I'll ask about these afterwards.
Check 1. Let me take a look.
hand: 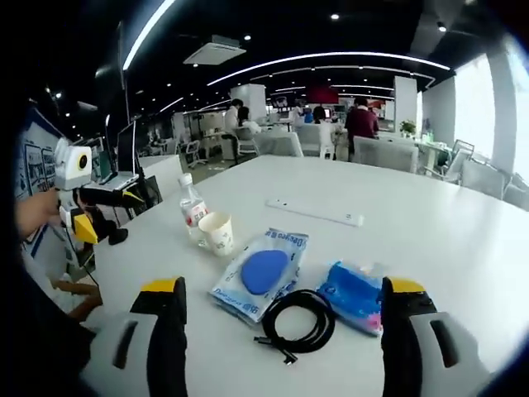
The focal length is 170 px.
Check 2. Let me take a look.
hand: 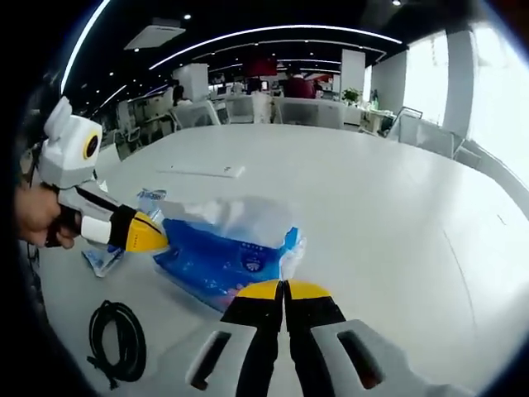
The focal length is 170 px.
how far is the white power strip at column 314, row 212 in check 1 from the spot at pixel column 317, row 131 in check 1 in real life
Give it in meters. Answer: around 2.27 meters
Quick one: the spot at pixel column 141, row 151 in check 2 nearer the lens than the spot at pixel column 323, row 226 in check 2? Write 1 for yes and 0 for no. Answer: 0
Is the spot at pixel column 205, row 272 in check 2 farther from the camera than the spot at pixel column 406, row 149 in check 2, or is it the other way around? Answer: the spot at pixel column 406, row 149 in check 2
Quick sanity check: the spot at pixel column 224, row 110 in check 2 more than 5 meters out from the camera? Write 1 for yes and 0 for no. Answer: 0
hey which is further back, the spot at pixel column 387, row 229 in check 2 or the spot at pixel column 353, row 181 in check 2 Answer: the spot at pixel column 353, row 181 in check 2
